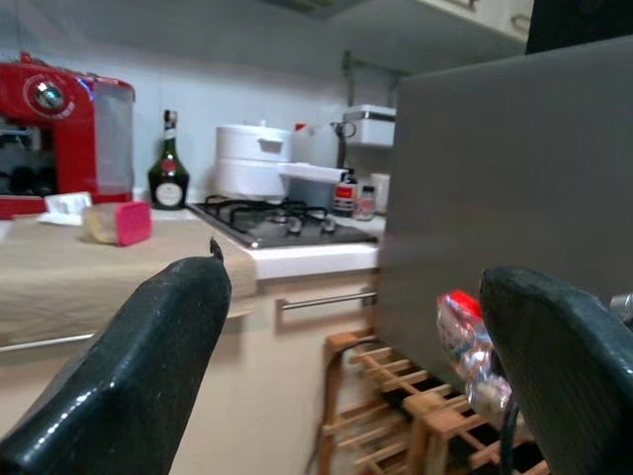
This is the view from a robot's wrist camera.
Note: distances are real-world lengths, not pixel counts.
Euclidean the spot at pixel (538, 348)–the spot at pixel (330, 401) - 29in
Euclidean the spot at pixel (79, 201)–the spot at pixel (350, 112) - 32in
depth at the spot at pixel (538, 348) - 3in
